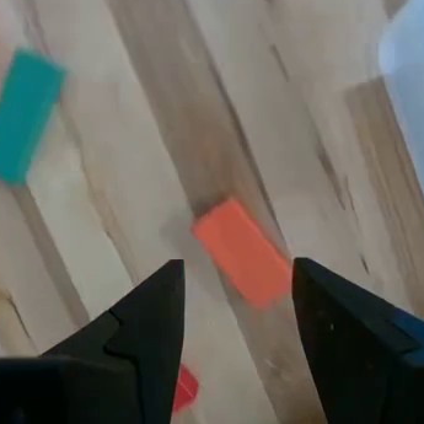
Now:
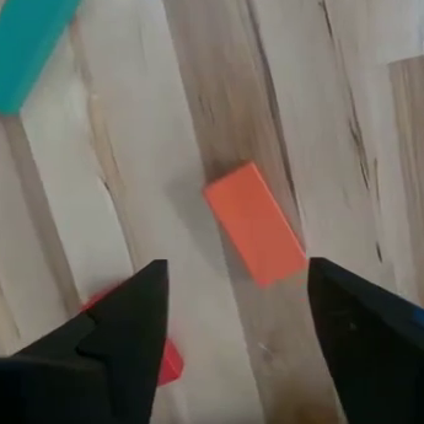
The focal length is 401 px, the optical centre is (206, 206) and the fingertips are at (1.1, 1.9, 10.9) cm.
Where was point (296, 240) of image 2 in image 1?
[283, 261]
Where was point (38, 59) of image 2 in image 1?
[35, 134]
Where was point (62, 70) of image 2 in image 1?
[56, 141]
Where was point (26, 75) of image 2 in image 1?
[27, 149]
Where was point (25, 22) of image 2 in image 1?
[20, 106]
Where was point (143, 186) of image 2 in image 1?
[140, 231]
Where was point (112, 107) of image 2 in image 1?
[104, 166]
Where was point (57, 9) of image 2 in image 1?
[44, 89]
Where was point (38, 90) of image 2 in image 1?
[38, 160]
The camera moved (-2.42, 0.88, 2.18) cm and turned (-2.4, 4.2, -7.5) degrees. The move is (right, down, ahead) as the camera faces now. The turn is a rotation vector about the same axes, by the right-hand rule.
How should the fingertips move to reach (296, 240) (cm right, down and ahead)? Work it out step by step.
In image 1: (283, 261)
Lens distortion: small
With the camera's turn undone = (283, 261) rotated by (2.4, -4.2, 7.5) degrees = (246, 251)
Parallax in x = 246 − 296 = -50 px
Pixels from centre = 246 − 206 = 40 px
Depth = (focal length × move right − pixels from centre × move ahead) / parallax = (401 × (-2.42) − 40 × 2.18) / (-50) = (-970.42 − 87.2) / (-50) = -1057.62 / (-50) = 21.2 cm
Right of the camera = (x − centre x) × depth / focal length = (296 − 206) × 21.2 / 401 = 4.8 cm
Down from the camera = (y − centre y) × depth / focal length = (240 − 206) × 21.2 / 401 = 1.8 cm
From the fingertips = (right, down, depth) − fingertips = (4.8, 1.8, 21.2) − (1.1, 1.9, 10.9) = (3.7, -0.1, 10.3) cm
Between the fingers? no
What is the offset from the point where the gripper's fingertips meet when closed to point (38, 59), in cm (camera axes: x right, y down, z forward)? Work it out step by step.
In image 1: (35, 134)
Lens distortion: small
With the camera's turn undone = (35, 134) rotated by (2.4, -4.2, 7.5) degrees = (10, 89)
Parallax in y = 89 − 59 = 30 px
Pixels from centre = 89 − 206 = -117 px
Depth = (focal length × move down − pixels from centre × move ahead) / parallax = (401 × 0.88 − (-117) × 2.18) / 30 = (352.88 − (-255.06)) / 30 = 607.94 / 30 = 20.3 cm
Right of the camera = (x − centre x) × depth / focal length = (38 − 206) × 20.3 / 401 = -8.5 cm
Down from the camera = (y − centre y) × depth / focal length = (59 − 206) × 20.3 / 401 = -7.4 cm
From the fingertips = (right, down, depth) − fingertips = (-8.5, -7.4, 20.3) − (1.1, 1.9, 10.9) = (-9.6, -9.3, 9.4) cm
Between the fingers? no
